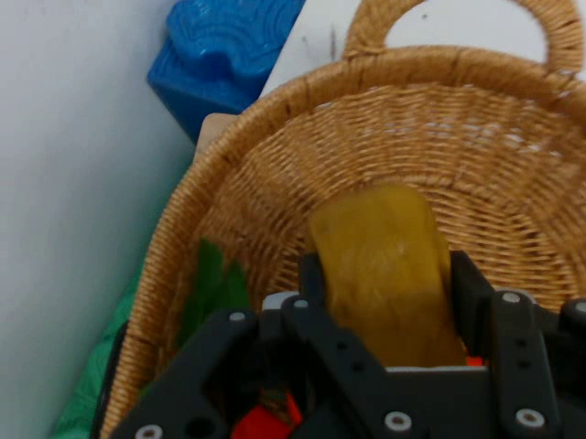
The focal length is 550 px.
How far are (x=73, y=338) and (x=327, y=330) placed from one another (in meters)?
0.632

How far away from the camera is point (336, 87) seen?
30.0 centimetres

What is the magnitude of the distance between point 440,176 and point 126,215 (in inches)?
20.32

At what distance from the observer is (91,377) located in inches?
23.44

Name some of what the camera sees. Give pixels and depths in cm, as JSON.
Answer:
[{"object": "green strip", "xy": [209, 293], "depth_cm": 28.0}]

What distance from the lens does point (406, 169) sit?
0.308m

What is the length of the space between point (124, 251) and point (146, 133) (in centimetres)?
16.1

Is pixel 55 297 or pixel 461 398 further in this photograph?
pixel 55 297

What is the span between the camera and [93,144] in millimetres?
626

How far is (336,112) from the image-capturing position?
1.012 ft

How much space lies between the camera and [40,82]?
1.731ft

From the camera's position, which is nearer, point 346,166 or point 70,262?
point 346,166

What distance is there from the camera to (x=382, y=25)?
292mm

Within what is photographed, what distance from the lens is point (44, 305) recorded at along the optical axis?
61.3 cm

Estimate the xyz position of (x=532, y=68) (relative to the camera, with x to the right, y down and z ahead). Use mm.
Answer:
(119, -75, 279)

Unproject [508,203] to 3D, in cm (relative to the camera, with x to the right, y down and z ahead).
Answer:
(11.4, -0.8, 29.6)

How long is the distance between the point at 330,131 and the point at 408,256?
146mm

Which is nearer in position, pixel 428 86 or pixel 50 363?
pixel 428 86
